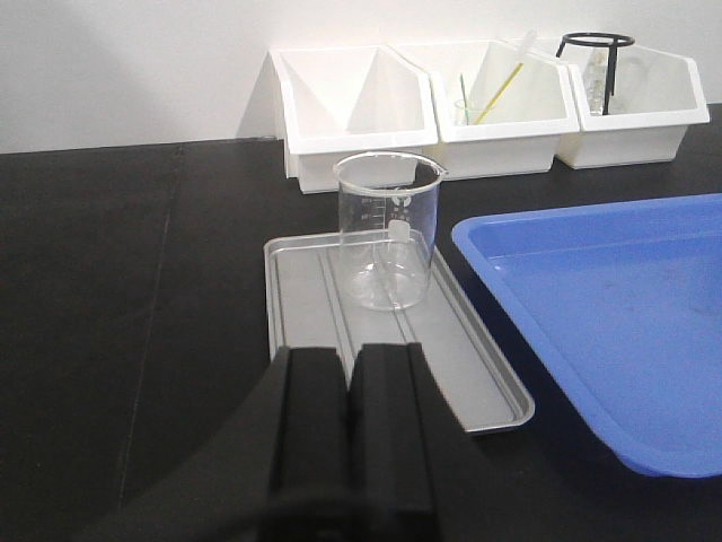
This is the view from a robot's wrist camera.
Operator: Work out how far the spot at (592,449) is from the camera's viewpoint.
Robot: 11.8 inches
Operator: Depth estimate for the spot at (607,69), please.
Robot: 25.2 inches
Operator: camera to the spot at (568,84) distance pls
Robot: 23.8 inches
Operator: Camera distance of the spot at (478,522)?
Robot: 2.7 inches
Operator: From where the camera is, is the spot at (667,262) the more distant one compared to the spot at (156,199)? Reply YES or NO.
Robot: NO
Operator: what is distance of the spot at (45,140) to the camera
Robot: 28.2 inches
